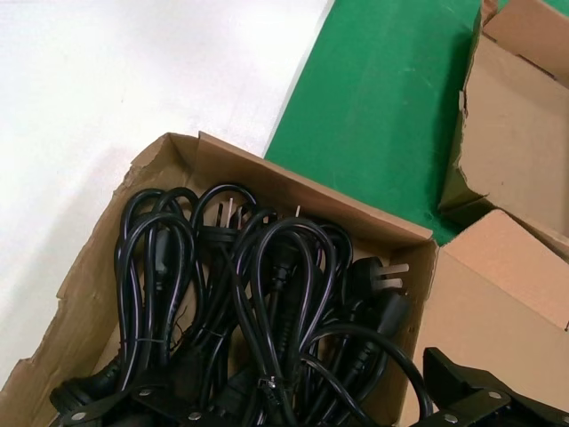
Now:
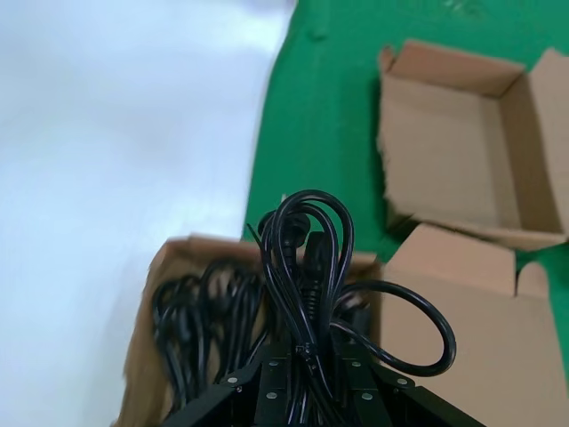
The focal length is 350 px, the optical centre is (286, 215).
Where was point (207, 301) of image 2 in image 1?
[199, 230]
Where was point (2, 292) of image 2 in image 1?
out of view
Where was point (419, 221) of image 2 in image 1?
[493, 206]
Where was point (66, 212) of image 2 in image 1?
[37, 65]
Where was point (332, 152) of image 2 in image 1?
[394, 99]
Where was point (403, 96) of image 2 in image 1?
[489, 62]
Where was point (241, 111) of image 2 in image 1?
[297, 15]
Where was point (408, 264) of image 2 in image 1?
[467, 255]
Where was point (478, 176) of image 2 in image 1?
[552, 180]
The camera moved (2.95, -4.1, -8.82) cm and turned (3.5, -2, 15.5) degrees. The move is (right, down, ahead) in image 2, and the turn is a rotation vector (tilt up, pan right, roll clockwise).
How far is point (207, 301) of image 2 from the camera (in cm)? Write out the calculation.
In image 1: (199, 230)
Lens distortion: small
Corrected for the turn = (199, 230) rotated by (-3.5, 2, -15.5) degrees = (221, 272)
Parallax in y = 272 - 301 = -29 px
Pixels from centre = 272 - 215 = 57 px
Depth = (focal length * move down - pixels from centre * move ahead) / parallax = (350 * (-4.1) - 57 * (-8.82)) / (-29) = (-1435 - (-502.74)) / (-29) = -932.26 / (-29) = 32.1 cm
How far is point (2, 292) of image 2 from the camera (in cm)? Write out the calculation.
In image 1: out of view, so can't triangulate
Estimated depth: about 32.4 cm
